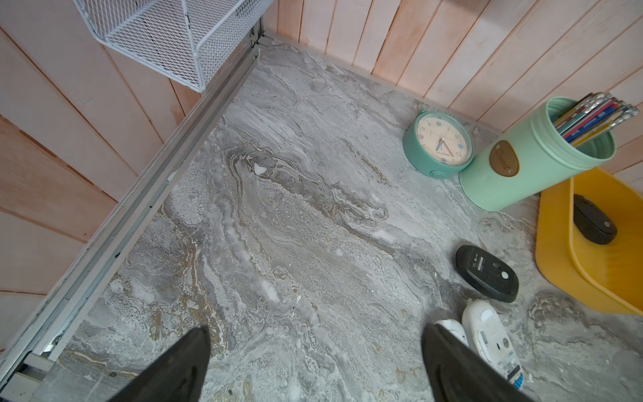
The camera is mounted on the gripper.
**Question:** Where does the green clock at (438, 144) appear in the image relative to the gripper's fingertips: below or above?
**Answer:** Above.

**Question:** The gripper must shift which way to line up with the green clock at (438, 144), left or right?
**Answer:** Right.

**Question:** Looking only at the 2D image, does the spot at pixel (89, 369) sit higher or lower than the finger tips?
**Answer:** Lower.

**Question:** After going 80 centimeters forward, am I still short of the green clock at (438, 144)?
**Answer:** No.

